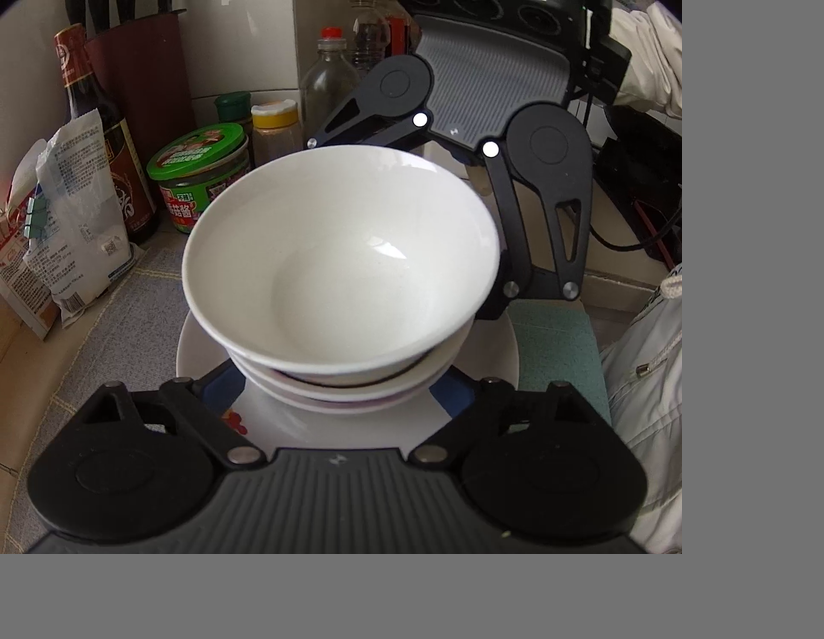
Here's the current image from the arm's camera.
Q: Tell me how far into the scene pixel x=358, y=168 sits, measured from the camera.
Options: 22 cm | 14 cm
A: 14 cm
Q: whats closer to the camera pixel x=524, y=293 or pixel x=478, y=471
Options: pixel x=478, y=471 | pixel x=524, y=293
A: pixel x=478, y=471
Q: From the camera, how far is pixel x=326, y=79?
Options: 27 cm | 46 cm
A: 27 cm
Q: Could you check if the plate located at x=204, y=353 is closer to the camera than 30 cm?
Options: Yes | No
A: Yes
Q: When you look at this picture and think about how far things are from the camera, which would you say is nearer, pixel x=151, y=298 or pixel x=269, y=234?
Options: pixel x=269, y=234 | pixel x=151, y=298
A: pixel x=269, y=234
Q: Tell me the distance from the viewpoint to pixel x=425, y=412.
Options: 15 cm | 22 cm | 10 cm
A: 15 cm
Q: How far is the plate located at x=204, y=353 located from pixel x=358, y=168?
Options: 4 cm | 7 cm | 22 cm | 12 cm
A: 12 cm
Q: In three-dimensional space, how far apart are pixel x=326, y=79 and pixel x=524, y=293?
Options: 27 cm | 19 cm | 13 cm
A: 27 cm
